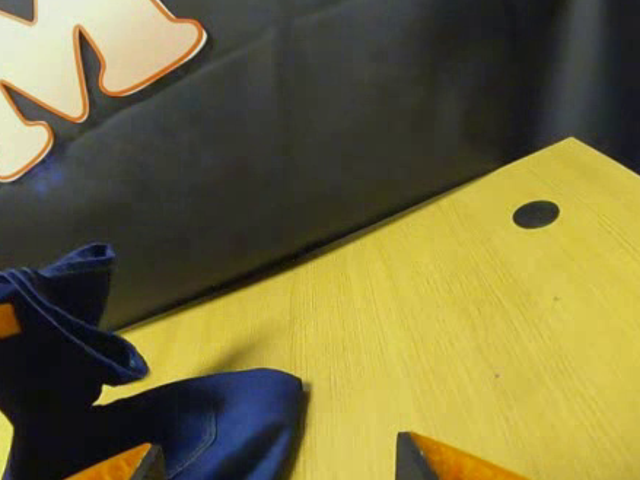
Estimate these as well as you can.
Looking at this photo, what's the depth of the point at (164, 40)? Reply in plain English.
The camera sees the point at (164, 40) at a depth of 53.8 cm.
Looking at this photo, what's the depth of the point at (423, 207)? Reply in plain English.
The camera sees the point at (423, 207) at a depth of 68.5 cm.
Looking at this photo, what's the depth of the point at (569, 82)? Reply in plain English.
The camera sees the point at (569, 82) at a depth of 62.7 cm.
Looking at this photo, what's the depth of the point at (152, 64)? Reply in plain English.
The camera sees the point at (152, 64) at a depth of 55.1 cm.
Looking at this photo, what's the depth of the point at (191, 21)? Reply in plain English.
The camera sees the point at (191, 21) at a depth of 53.1 cm.
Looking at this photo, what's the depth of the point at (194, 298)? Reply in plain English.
The camera sees the point at (194, 298) at a depth of 73.3 cm.
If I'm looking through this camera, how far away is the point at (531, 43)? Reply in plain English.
By my estimate, the point at (531, 43) is 59.2 cm from the camera.
